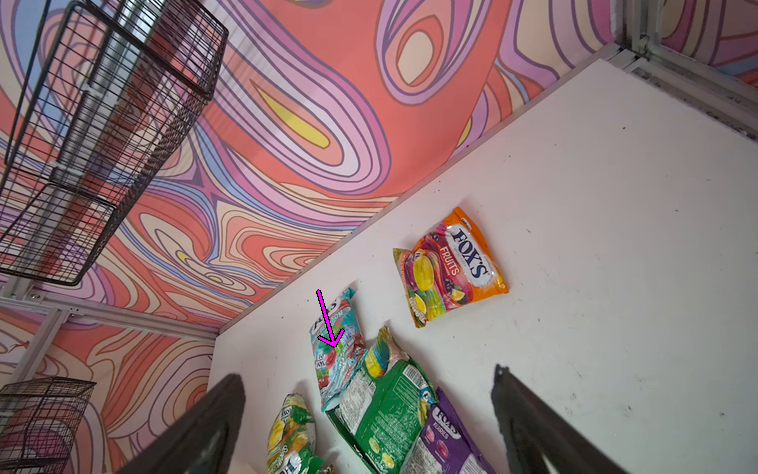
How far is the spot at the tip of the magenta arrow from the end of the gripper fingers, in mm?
approximately 393 millimeters
